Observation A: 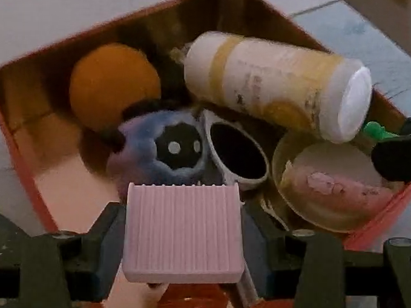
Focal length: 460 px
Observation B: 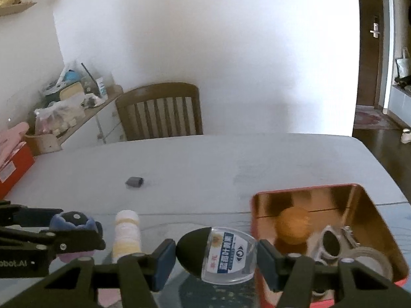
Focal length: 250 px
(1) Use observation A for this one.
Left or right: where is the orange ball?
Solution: Left
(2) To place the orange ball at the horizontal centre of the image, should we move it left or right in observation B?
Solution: Left
